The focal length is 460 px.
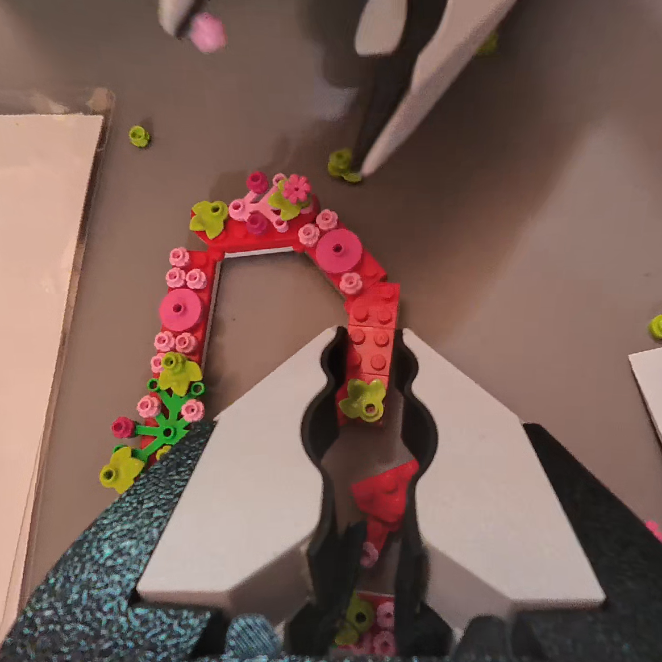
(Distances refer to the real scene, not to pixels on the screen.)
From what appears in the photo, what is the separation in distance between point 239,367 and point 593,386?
12.7 cm

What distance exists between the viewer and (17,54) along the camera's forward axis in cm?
23.4

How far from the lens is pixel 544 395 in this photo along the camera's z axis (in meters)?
0.152

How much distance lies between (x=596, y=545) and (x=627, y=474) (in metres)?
0.097

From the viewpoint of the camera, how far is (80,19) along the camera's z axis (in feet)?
0.768

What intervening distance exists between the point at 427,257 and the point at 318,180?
2.14 inches

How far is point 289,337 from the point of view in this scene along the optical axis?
0.571 ft

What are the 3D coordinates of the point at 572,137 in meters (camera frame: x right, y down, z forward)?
(0.093, -0.072, 0.177)

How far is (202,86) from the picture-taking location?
0.698ft

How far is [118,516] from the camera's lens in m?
0.074

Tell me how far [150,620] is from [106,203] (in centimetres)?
18.4

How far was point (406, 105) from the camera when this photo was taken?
119 millimetres

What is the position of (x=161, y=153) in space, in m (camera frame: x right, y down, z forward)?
(-0.069, -0.072, 0.207)

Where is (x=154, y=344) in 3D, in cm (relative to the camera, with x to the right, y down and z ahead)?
(-6.7, 0.7, 18.2)

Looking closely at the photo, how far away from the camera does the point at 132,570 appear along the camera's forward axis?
0.215 ft

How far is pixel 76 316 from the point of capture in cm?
19.2
